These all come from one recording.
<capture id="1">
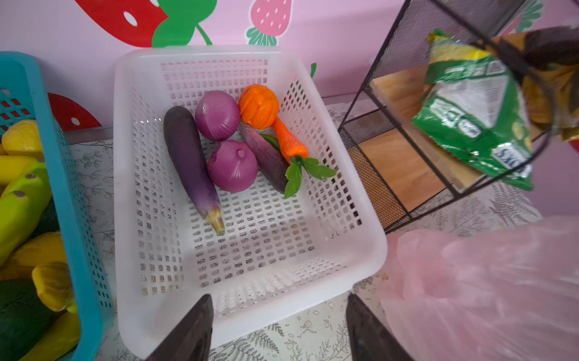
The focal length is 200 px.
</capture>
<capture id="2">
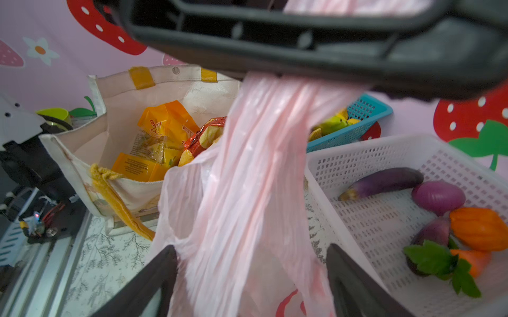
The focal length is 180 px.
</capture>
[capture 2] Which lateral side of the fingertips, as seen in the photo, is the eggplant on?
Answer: Right
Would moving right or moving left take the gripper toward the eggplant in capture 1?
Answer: Left
